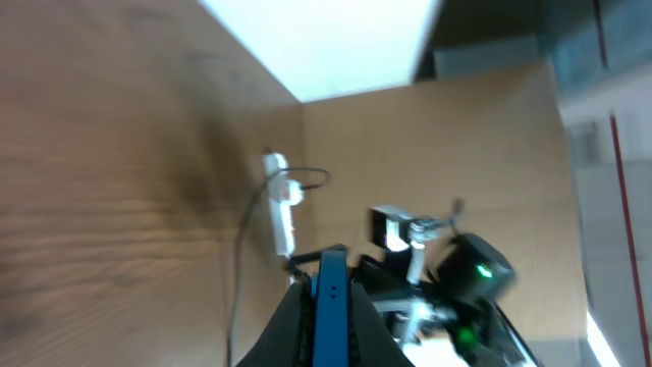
Q: From this vantage point, how far off is the spot at (194, 253)? No need to be exact.
A: Close to 380 mm.
Q: For this image, determine the depth of the spot at (630, 258). No need to be exact.
A: It's about 2608 mm away.
Q: the depth at the spot at (37, 236)? No need to be exact.
A: Close to 208 mm.
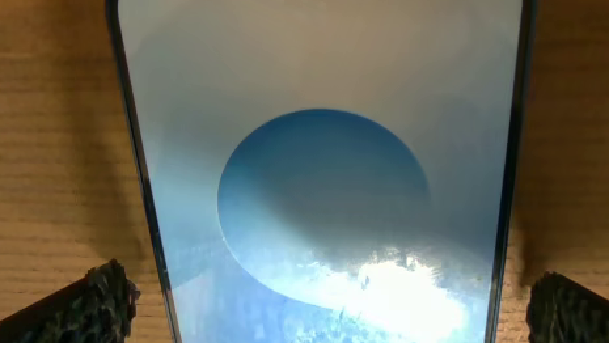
Q: From this vantage point, how far off is the spot at (160, 101)? No need to be exact.
A: Close to 81 mm.
Q: For this image, determine the depth of the spot at (555, 265). No need to be exact.
A: It's about 97 mm away.
Q: the depth at the spot at (428, 261)? No need to be exact.
A: Close to 91 mm.
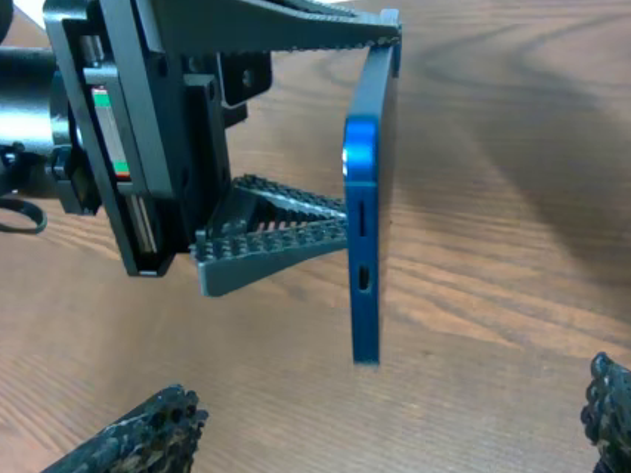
Q: From this vantage point, how far off is the spot at (287, 337)? No need to be exact.
A: Close to 378 mm.
Q: For this image, determine the depth of the spot at (575, 116). No need to be exact.
A: It's about 339 mm away.
Q: the depth at the spot at (504, 460)? No need to be exact.
A: Close to 265 mm.
